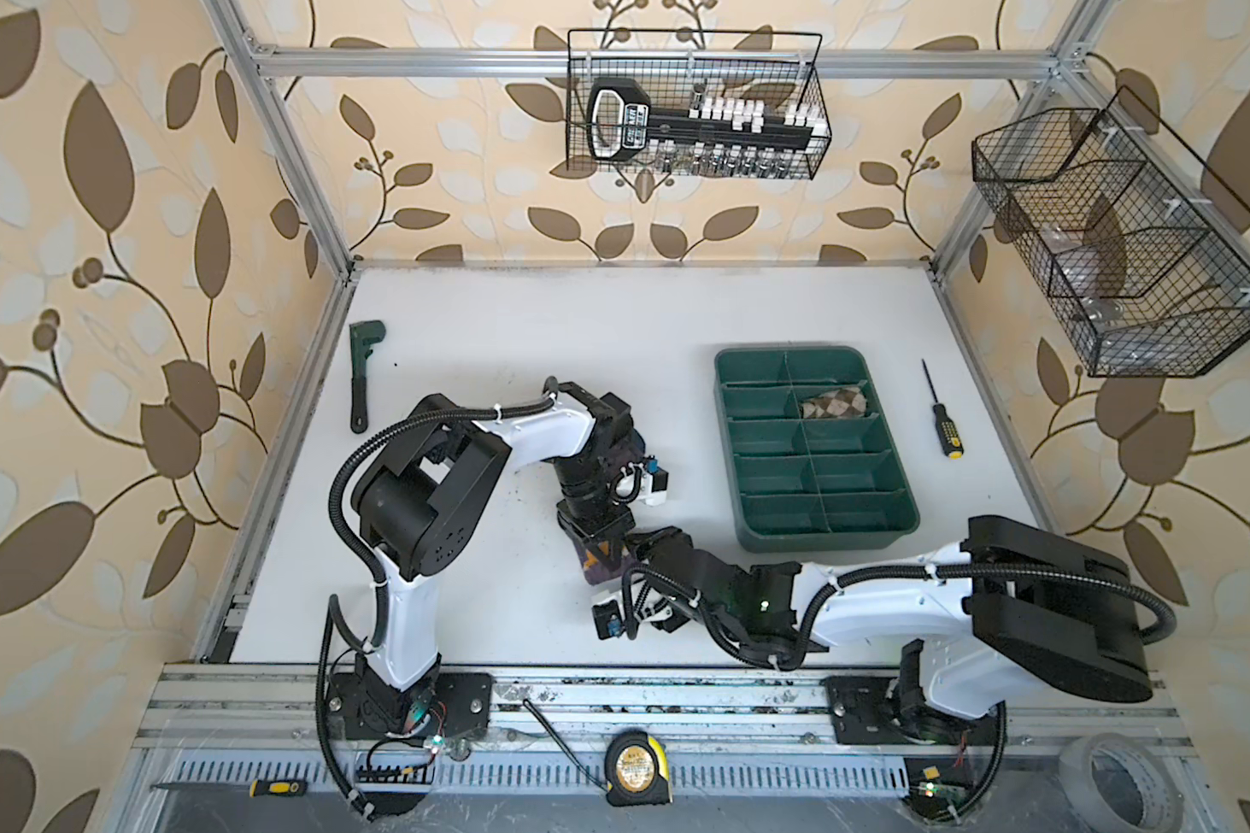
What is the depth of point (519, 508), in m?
0.926
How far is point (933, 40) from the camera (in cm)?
92.2
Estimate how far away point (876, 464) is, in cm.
90.2
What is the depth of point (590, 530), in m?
0.776
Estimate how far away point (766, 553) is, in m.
0.881
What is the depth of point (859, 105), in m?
1.013
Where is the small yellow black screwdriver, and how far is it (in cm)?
(260, 787), 69.5 cm
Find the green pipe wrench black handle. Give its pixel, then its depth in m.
(364, 334), 1.105 m
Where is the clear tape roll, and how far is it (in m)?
(1124, 789), 0.701 m
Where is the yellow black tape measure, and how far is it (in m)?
(636, 764), 0.688 m
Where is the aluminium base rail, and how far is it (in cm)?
(548, 731), 73.5 cm
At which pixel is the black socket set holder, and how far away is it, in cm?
(712, 137), 84.4 cm
